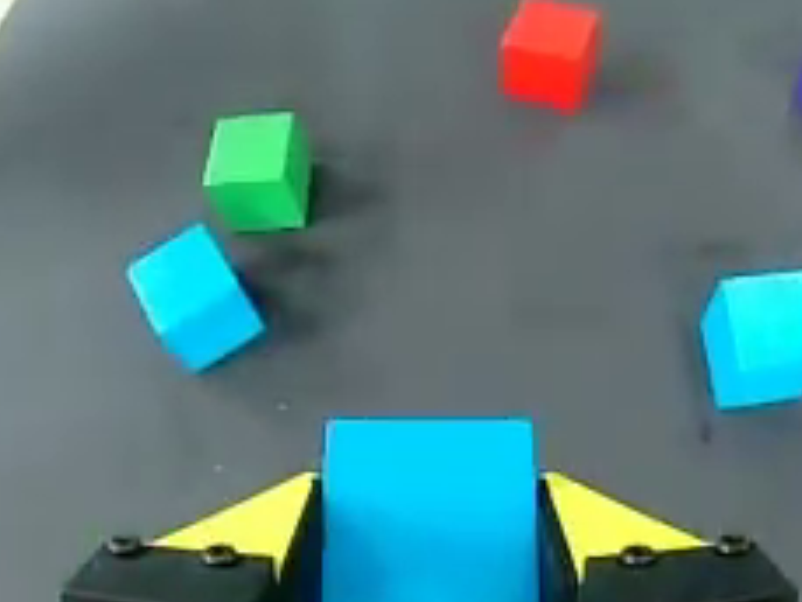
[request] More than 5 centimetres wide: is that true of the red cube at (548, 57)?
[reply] no
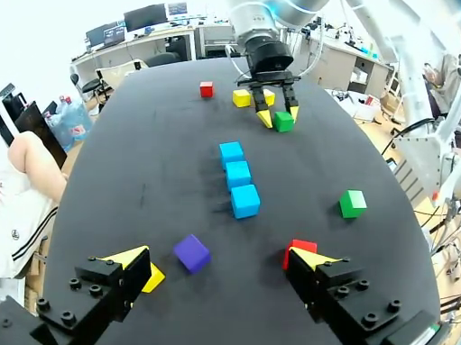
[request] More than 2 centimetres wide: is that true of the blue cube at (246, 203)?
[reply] yes
